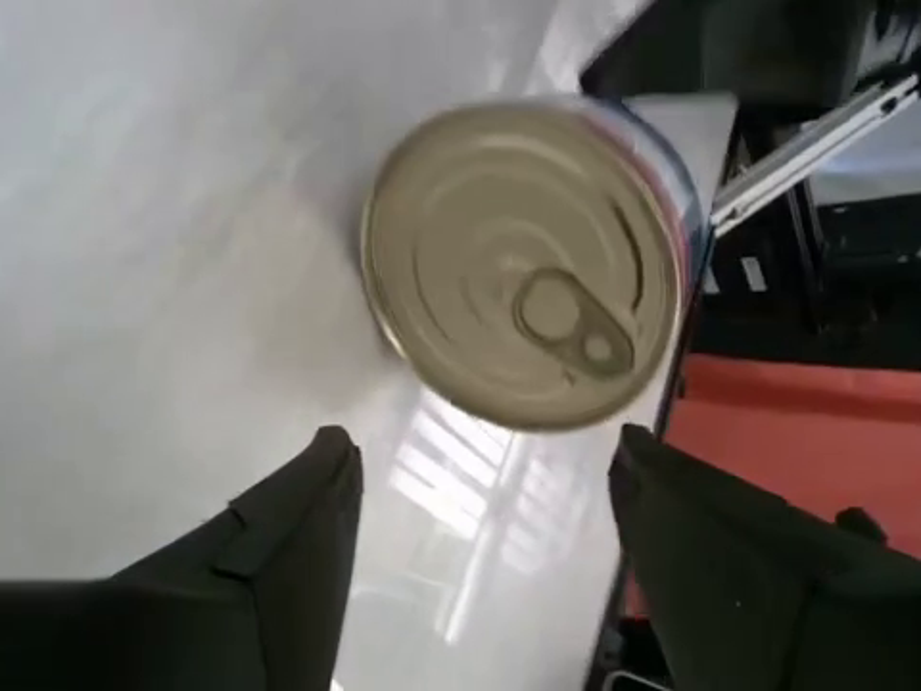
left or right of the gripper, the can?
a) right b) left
a) right
